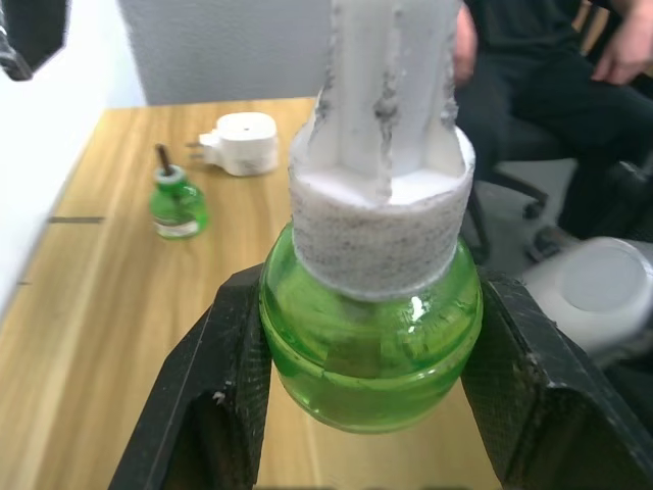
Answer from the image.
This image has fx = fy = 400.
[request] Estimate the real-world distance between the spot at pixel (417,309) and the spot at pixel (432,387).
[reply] Straight-line distance, the spot at pixel (417,309) to the spot at pixel (432,387): 1.6 centimetres.
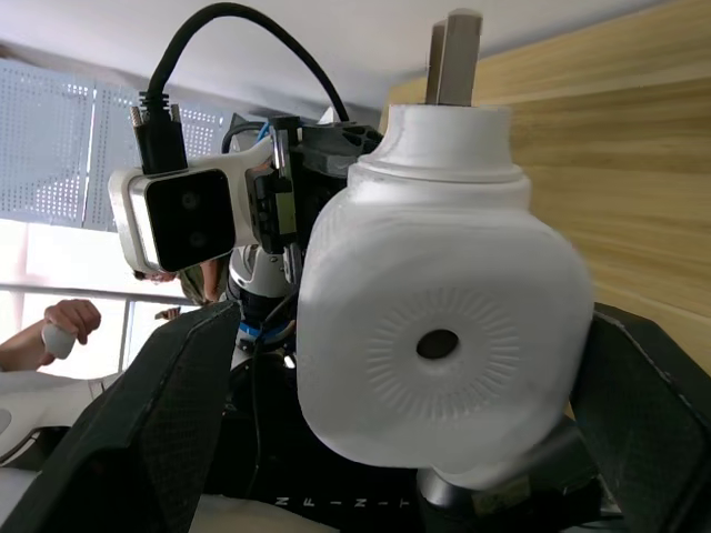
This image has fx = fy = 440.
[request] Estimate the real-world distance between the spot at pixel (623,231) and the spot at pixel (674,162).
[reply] Straight-line distance, the spot at pixel (623,231) to the spot at pixel (674,162): 5.2 centimetres.
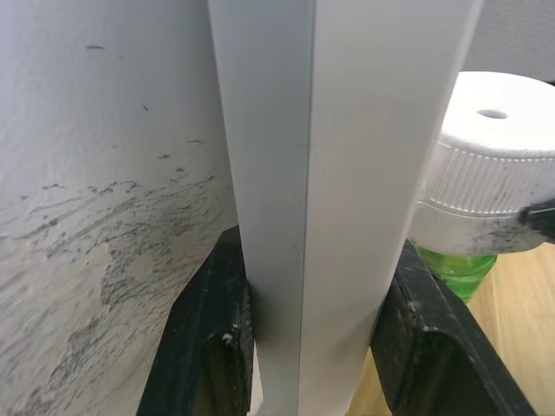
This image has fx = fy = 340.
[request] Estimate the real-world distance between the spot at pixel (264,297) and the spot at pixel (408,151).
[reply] Straight-line distance, the spot at pixel (264,297) to the spot at pixel (408,151): 3.8 centimetres.
